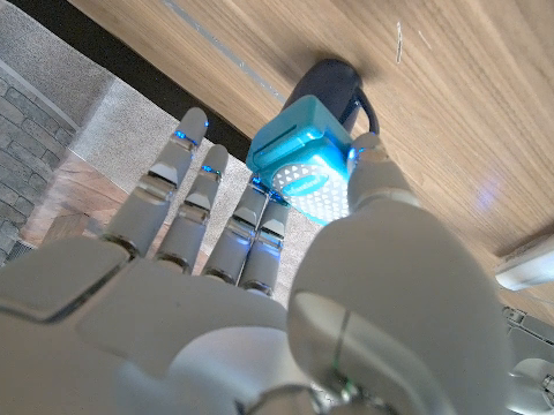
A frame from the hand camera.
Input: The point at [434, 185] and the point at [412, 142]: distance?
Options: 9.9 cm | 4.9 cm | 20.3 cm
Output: 9.9 cm
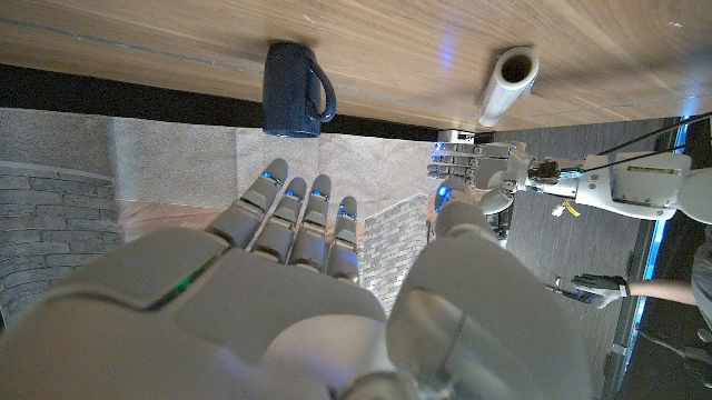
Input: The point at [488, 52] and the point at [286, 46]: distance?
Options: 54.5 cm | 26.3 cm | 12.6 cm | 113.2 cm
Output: 26.3 cm
